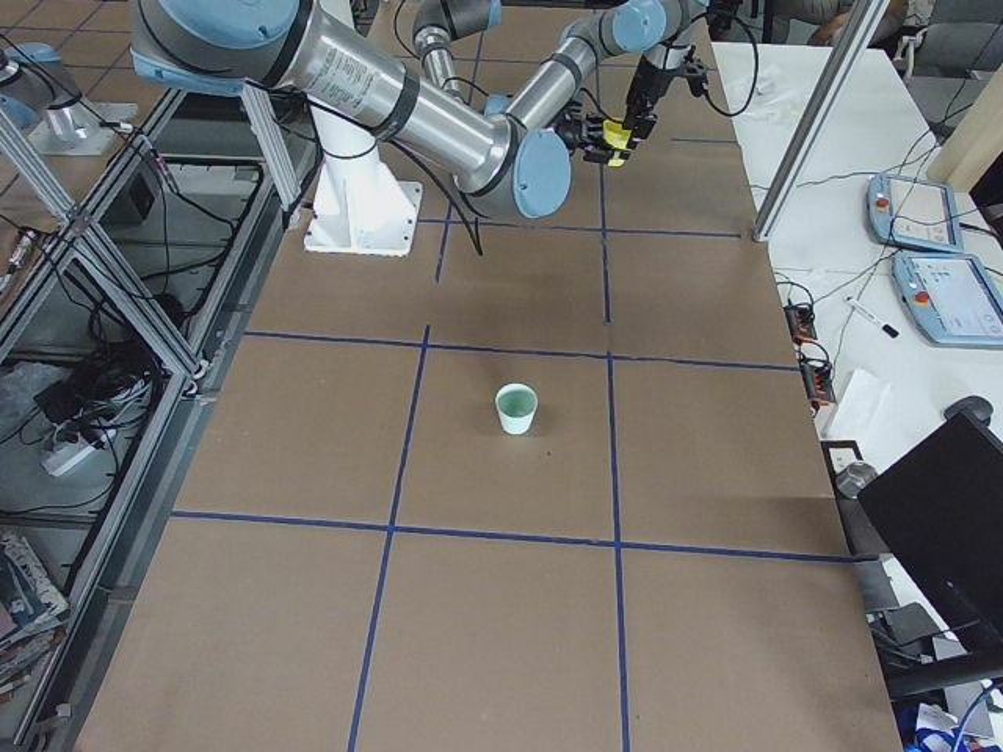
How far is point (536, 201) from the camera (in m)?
0.795
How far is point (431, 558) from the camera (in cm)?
99.3
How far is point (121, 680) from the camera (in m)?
0.890
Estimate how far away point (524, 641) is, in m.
0.917
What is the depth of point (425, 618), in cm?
93.9
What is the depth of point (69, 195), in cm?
154.3
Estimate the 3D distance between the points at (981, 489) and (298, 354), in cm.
118.3
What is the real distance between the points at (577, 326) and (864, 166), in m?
1.191
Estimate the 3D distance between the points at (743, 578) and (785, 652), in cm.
11.9
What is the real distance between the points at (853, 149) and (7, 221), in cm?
245.2
